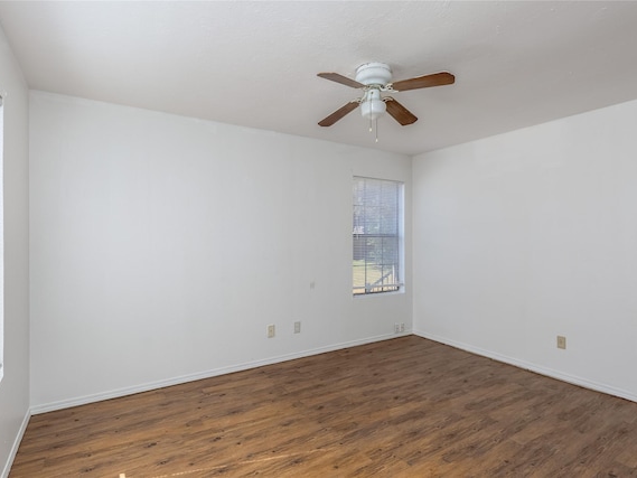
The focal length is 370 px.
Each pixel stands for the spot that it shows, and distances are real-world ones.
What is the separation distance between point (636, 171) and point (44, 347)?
4918mm

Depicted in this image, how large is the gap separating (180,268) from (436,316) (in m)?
3.23

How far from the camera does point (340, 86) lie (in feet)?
8.80

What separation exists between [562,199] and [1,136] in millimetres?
4374

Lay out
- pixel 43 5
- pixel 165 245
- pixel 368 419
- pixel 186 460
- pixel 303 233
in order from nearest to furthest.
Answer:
1. pixel 43 5
2. pixel 186 460
3. pixel 368 419
4. pixel 165 245
5. pixel 303 233

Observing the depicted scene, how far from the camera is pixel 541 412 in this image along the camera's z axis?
2.85m

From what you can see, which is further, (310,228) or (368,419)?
(310,228)

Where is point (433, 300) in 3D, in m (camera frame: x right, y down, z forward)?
(1.50, 0.80, 4.81)

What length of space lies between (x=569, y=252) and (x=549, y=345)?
93 centimetres

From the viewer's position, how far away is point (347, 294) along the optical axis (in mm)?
4441

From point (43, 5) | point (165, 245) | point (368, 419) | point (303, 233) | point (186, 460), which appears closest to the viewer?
point (43, 5)

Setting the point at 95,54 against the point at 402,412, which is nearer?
the point at 95,54

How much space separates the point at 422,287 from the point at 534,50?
10.7ft

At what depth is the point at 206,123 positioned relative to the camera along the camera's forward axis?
3.47 m

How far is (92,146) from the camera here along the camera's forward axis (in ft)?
9.63

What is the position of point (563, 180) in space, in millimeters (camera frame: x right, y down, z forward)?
(2320, -551, 3531)

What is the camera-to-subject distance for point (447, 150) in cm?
462

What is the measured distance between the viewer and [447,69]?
247cm

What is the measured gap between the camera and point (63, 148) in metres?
2.82

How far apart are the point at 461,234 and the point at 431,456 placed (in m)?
2.79

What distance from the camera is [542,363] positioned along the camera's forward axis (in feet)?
12.1

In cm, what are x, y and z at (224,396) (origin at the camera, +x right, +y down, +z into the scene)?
(-80, 133, 307)
